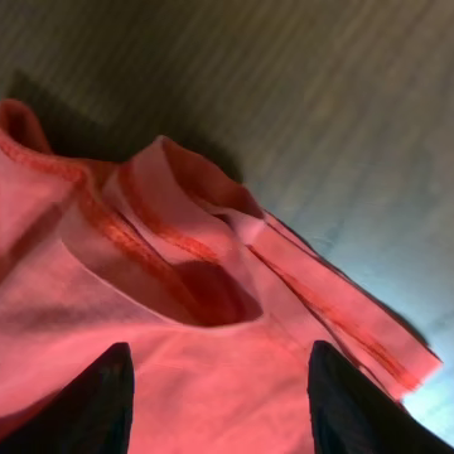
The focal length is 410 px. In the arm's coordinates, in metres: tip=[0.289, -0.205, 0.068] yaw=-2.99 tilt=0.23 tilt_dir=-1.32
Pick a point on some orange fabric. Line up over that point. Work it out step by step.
Orange fabric: pixel (85, 254)
Going straight down, the gripper lands at: (224, 276)
Error right in the picture ≈ -0.054 m
Error up in the picture ≈ 0.010 m
Picture right, in the arm's axes = (cos(yaw), sin(yaw)) = (cos(-2.99), sin(-2.99)) = (-0.989, -0.151)
Picture up, in the arm's axes = (-sin(yaw), cos(yaw)) = (0.151, -0.989)
Move = error right × picture right + error up × picture up = -0.054 × (-0.989, -0.151) + 0.010 × (0.151, -0.989) = (0.055, -0.002) m
Target = tip + move = (0.289, -0.205) + (0.055, -0.002) = (0.344, -0.207) m
Distance to move = √(0.055² + (-0.002)²) = 0.055 m
Already lined up (within 0.02 m)? 0.055 ≥ 0.02, so no
